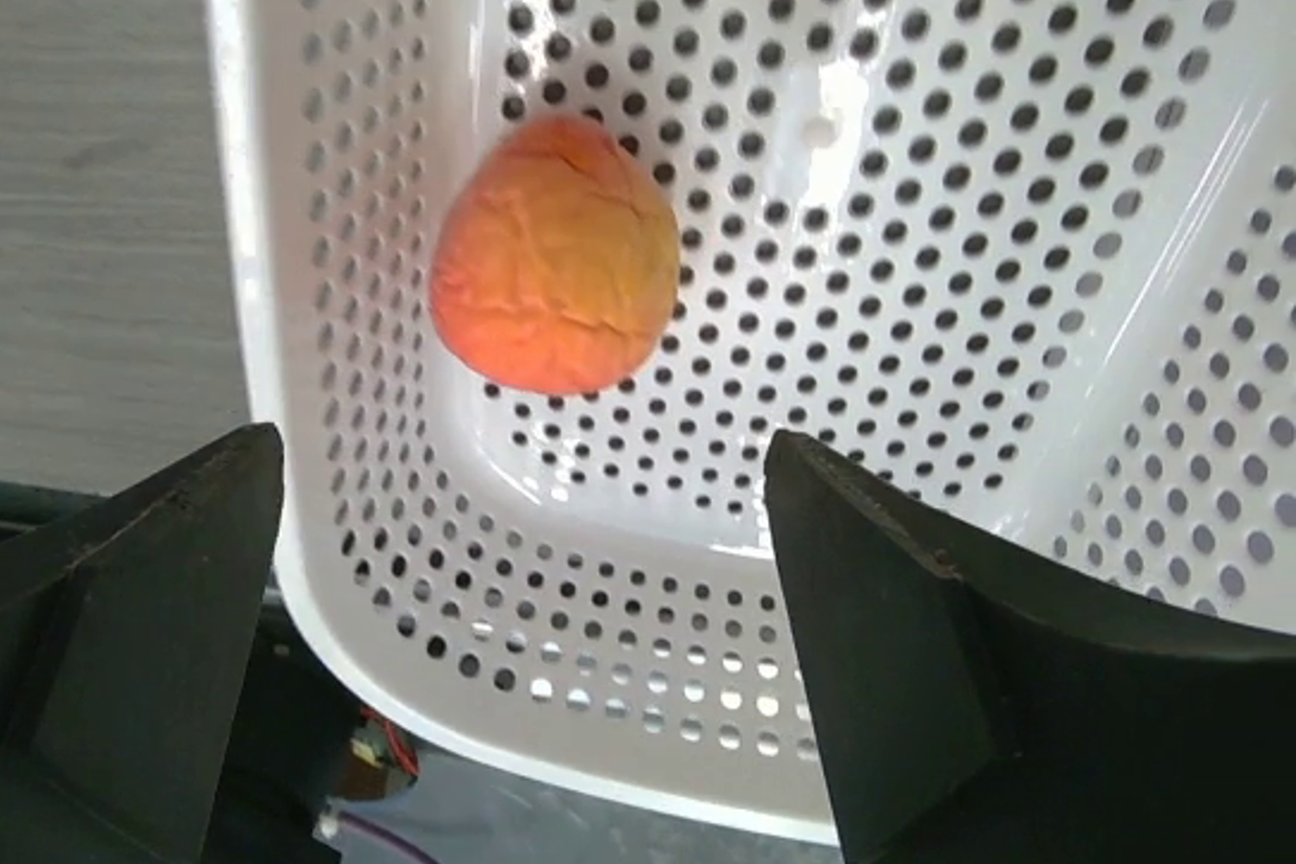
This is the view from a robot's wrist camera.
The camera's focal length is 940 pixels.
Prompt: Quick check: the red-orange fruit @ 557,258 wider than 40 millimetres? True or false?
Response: True

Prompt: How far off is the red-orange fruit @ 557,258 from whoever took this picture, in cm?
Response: 21.3

